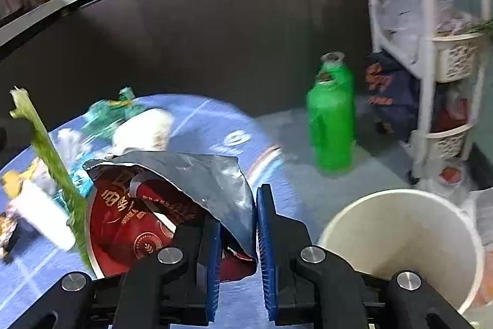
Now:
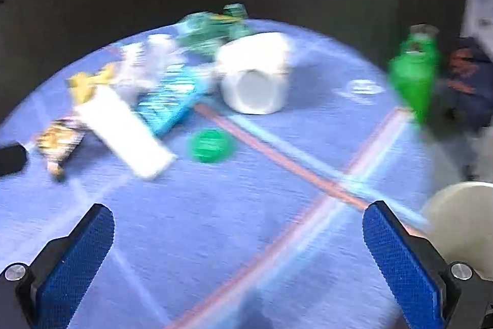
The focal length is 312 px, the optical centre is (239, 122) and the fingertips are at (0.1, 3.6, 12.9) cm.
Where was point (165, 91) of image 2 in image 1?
[74, 177]
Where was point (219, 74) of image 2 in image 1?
[110, 156]
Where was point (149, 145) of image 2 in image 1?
[66, 224]
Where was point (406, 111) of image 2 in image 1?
[274, 152]
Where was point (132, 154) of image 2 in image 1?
[54, 233]
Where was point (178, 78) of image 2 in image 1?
[83, 164]
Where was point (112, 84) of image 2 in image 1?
[34, 178]
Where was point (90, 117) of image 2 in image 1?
[20, 208]
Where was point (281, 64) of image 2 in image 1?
[158, 136]
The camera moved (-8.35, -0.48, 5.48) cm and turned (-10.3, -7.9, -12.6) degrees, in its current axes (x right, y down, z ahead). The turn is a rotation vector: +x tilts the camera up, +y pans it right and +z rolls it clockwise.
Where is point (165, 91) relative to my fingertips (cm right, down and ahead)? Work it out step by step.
In image 1: (74, 177)
Lens distortion: too large to triangulate
Depth ~ 32.4 cm
Right of the camera ~ -8.0 cm
Down from the camera ~ -3.3 cm
Offset = (right, down, depth) - fingertips = (-8.0, -3.3, 32.4) - (0.1, 3.6, 12.9) = (-8.1, -6.9, 19.5) cm
If I closed now, would that point be between the fingertips? no
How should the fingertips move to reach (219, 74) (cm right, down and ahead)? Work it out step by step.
In image 1: (110, 156)
Lens distortion: too large to triangulate
Depth ~ 35.2 cm
Right of the camera = (x - centre x) * depth / focal length = (219 - 239) * 35.2 / 312 = -2.3 cm
Down from the camera = (y - centre y) * depth / focal length = (74 - 122) * 35.2 / 312 = -5.4 cm
Offset = (right, down, depth) - fingertips = (-2.3, -5.4, 35.2) - (0.1, 3.6, 12.9) = (-2.4, -9.0, 22.3) cm
If I closed now, would that point be between the fingertips? no
